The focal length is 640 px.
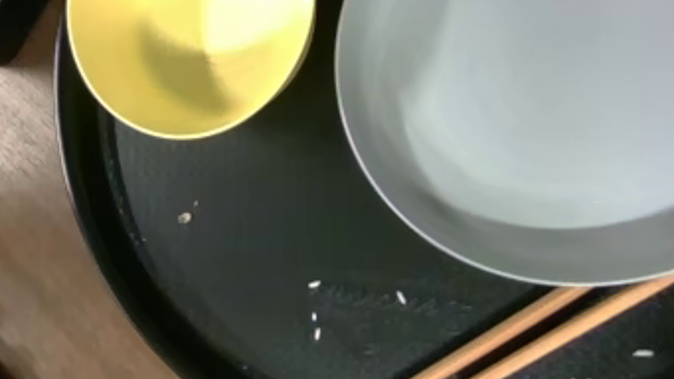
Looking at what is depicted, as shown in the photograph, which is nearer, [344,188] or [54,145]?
[344,188]

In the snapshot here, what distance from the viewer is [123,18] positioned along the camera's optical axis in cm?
31.7

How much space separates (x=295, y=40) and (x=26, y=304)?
0.751ft

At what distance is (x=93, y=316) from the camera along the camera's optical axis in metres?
0.35

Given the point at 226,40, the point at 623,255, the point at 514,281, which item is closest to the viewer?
the point at 623,255

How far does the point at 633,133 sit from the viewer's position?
11.13 inches

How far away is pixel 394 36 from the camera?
0.989 ft

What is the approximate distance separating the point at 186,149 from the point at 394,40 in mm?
116

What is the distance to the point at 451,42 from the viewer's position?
29.7cm

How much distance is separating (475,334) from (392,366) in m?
0.04

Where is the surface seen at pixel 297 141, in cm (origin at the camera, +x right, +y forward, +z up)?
(-2.0, 31.8, 2.4)

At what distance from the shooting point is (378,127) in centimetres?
29.8

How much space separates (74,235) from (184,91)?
111mm

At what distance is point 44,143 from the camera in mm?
354

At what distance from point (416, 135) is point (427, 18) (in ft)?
0.17

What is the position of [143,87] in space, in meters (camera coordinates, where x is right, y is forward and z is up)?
(-0.097, 0.312, 0.051)

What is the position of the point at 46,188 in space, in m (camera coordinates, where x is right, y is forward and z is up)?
(-0.170, 0.355, 0.001)

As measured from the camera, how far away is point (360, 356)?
316 mm

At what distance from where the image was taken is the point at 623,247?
0.27 metres

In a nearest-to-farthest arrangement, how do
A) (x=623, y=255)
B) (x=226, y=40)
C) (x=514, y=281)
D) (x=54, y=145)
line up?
(x=623, y=255), (x=514, y=281), (x=226, y=40), (x=54, y=145)

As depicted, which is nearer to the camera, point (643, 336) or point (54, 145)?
point (643, 336)

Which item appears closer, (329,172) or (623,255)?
(623,255)

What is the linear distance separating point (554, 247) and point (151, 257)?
0.646 ft
